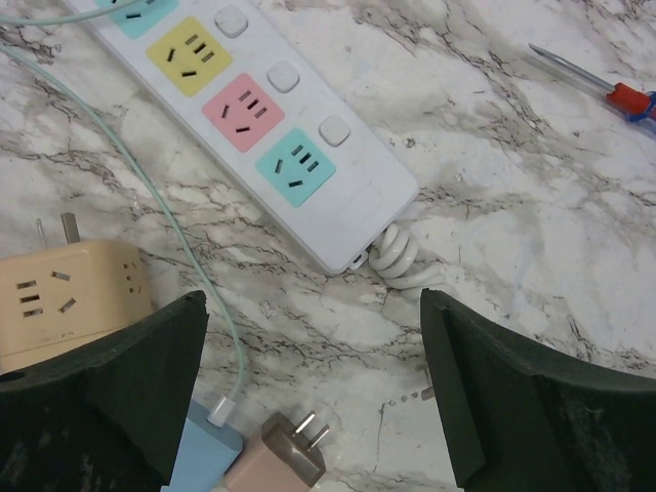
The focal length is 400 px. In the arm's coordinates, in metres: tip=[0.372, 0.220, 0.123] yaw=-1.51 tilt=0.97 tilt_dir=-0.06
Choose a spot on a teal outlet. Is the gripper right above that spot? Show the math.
Teal outlet: pixel (294, 166)
Going straight down, the gripper lands at: (293, 295)
Offset right in the image ≈ -0.002 m
Offset up in the image ≈ 0.073 m
Image right, in the arm's axes = (cos(yaw), sin(yaw)) = (cos(-1.51), sin(-1.51)) = (0.061, -0.998)
Image up, in the arm's axes = (-sin(yaw), cos(yaw)) = (0.998, 0.061)
Move = offset right * image right + offset up * image up = -0.002 * (0.061, -0.998) + 0.073 * (0.998, 0.061) = (0.073, 0.006) m
Target = tip + move = (0.372, 0.220) + (0.073, 0.006) = (0.445, 0.226) m
Distance to move = sqrt(0.073^2 + 0.006^2) = 0.073 m
Lined up (within 0.02 m)? 0.073 >= 0.02, so no
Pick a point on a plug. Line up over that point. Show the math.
Plug: pixel (281, 460)
Going straight down, the gripper lands at: (293, 295)
Offset right in the image ≈ -0.009 m
Offset up in the image ≈ -0.091 m
Image right, in the arm's axes = (cos(yaw), sin(yaw)) = (cos(-1.51), sin(-1.51)) = (0.061, -0.998)
Image up, in the arm's axes = (-sin(yaw), cos(yaw)) = (0.998, 0.061)
Move = offset right * image right + offset up * image up = -0.009 * (0.061, -0.998) + (-0.091) * (0.998, 0.061) = (-0.091, 0.003) m
Target = tip + move = (0.372, 0.220) + (-0.091, 0.003) = (0.281, 0.223) m
Distance to move = sqrt((-0.091)^2 + 0.003^2) = 0.091 m
Lined up before the move (within 0.02 m)? 0.091 >= 0.02, so no
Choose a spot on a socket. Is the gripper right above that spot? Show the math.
Socket: pixel (242, 112)
Going straight down, the gripper lands at: (293, 295)
Offset right in the image ≈ -0.030 m
Offset up in the image ≈ 0.102 m
Image right, in the arm's axes = (cos(yaw), sin(yaw)) = (cos(-1.51), sin(-1.51)) = (0.061, -0.998)
Image up, in the arm's axes = (-sin(yaw), cos(yaw)) = (0.998, 0.061)
Move = offset right * image right + offset up * image up = -0.030 * (0.061, -0.998) + 0.102 * (0.998, 0.061) = (0.100, 0.036) m
Target = tip + move = (0.372, 0.220) + (0.100, 0.036) = (0.472, 0.256) m
Distance to move = sqrt(0.100^2 + 0.036^2) = 0.106 m
Lined up (within 0.02 m)? 0.106 >= 0.02, so no
